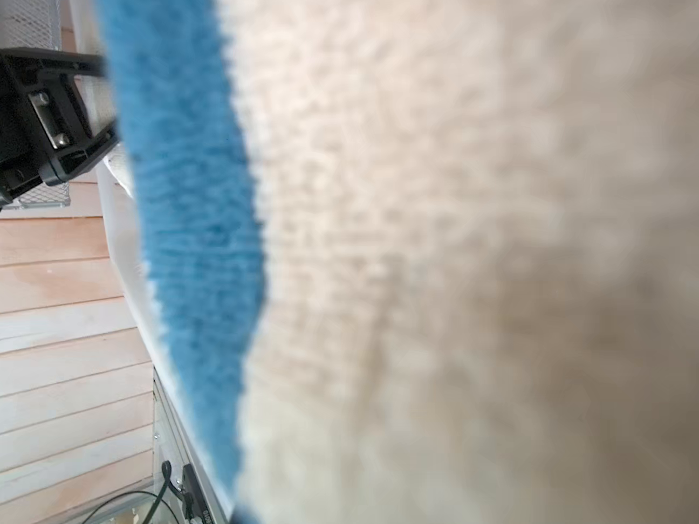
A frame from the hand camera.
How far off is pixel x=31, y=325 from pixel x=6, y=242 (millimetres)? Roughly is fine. Approximately 132 mm.
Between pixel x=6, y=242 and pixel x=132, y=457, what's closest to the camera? Pixel x=6, y=242.
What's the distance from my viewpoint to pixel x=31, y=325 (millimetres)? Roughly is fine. Approximately 502 mm.
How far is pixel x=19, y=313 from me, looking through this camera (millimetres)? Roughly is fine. Approximately 485 mm.
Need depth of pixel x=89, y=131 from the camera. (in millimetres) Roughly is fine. Approximately 180 mm.
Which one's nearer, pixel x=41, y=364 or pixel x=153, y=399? Pixel x=41, y=364.
